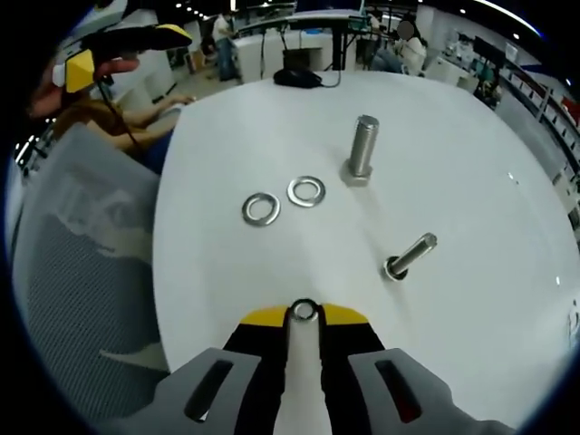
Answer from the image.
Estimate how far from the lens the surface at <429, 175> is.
Along the camera's viewing axis, the surface at <429, 175> is 0.186 m out.
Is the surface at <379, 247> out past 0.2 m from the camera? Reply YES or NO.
NO
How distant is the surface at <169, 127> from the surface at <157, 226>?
The 3D distance between the surface at <157, 226> and the surface at <169, 127> comes to 0.593 m.
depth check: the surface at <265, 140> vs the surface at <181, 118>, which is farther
As for the surface at <265, 140> and the surface at <181, 118>, the farther away is the surface at <181, 118>.
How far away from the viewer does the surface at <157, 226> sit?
The photo places the surface at <157, 226> at a depth of 0.172 m.
